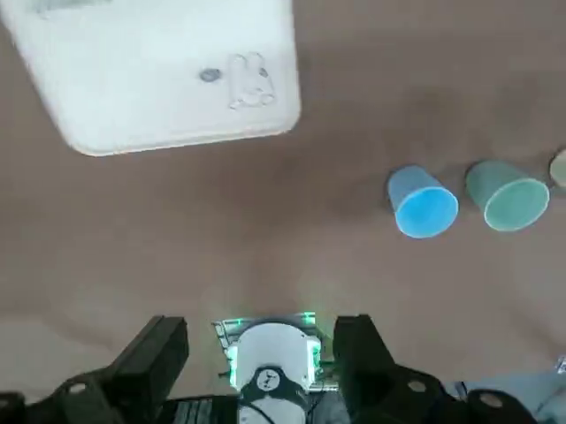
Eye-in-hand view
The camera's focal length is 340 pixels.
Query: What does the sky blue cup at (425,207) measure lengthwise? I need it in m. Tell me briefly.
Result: Best guess, 0.102 m.
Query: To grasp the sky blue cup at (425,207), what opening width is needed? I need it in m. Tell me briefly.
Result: Best guess: 0.072 m.
